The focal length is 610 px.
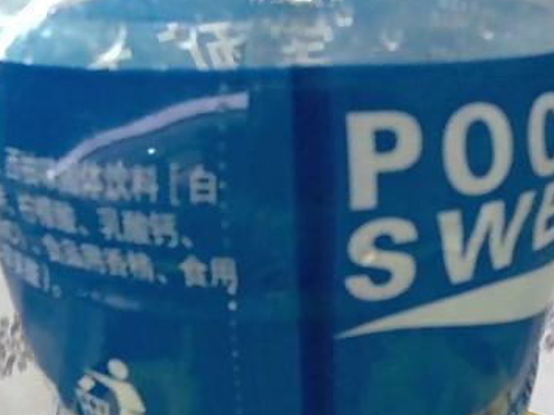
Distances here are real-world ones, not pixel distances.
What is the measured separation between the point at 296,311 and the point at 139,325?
1.4cm

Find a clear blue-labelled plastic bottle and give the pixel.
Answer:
(277, 230)

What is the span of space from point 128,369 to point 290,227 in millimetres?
20

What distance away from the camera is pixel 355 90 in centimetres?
5.2

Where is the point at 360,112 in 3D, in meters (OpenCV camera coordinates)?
(0.007, -0.008, 0.052)

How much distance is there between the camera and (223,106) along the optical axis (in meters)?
0.052

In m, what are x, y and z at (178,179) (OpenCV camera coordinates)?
(-0.008, -0.002, 0.053)

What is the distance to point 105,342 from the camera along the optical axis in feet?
0.187

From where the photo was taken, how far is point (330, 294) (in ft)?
0.174

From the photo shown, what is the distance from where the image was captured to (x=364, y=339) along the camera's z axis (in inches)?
2.12

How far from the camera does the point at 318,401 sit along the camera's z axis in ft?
0.177

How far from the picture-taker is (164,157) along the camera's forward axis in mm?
53

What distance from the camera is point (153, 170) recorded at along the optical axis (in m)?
0.053

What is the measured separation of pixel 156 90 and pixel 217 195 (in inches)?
0.40
